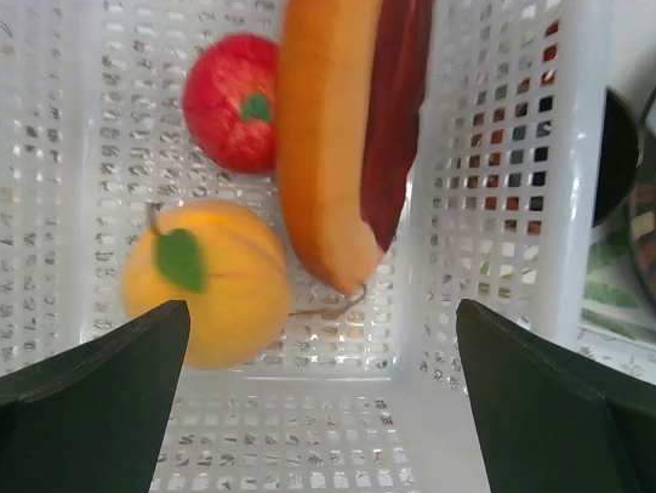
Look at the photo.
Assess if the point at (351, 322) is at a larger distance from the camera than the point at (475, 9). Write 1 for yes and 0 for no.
1
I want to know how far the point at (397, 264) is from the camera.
29 centimetres
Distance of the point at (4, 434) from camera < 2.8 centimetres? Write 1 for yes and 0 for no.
0
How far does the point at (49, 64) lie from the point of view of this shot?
24 centimetres
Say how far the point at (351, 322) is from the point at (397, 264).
4 centimetres
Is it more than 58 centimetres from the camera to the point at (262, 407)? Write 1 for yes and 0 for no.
0
